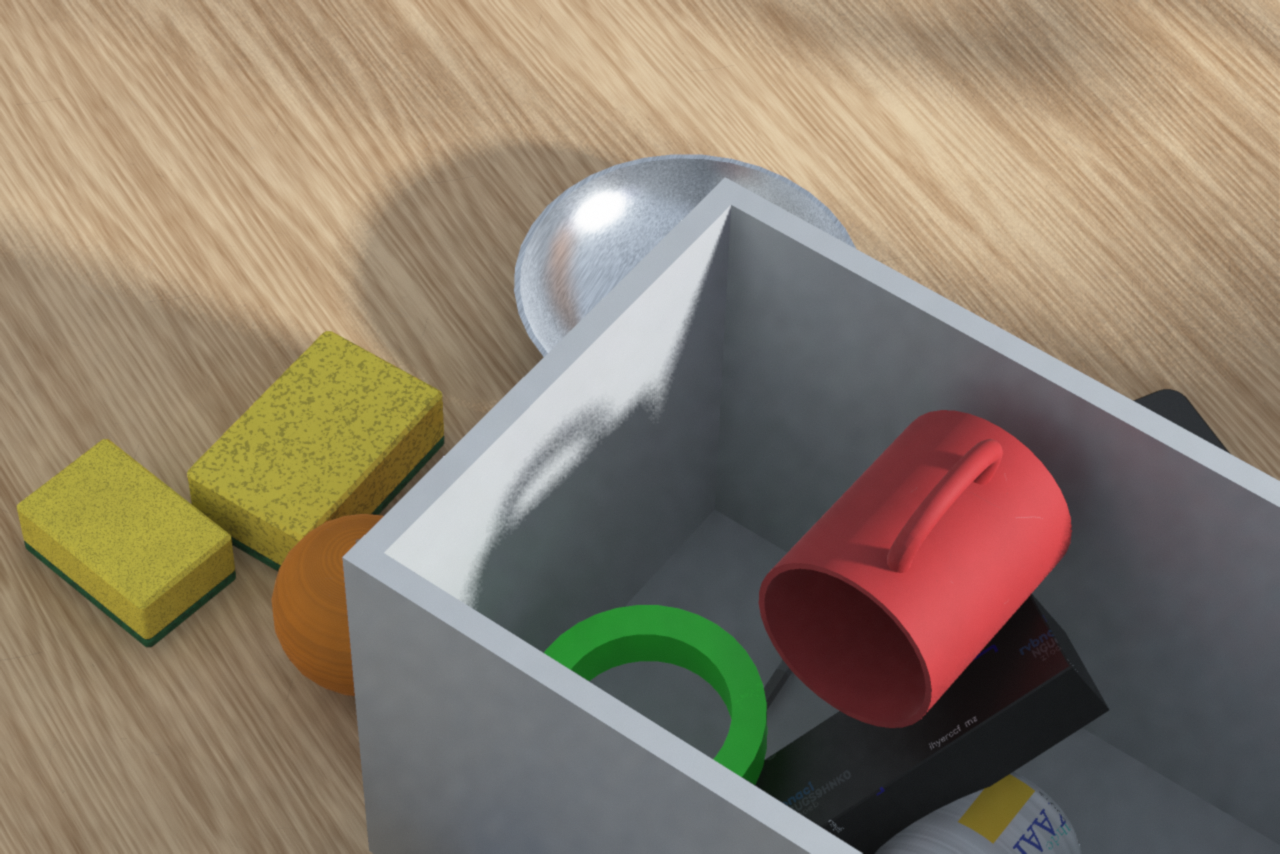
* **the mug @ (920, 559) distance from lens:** 4.4 ft
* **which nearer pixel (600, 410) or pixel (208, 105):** pixel (600, 410)
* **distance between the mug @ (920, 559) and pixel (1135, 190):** 1.6 ft
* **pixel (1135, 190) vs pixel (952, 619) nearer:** pixel (952, 619)
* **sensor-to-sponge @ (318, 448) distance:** 5.2 ft
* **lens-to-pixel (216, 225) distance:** 5.7 ft
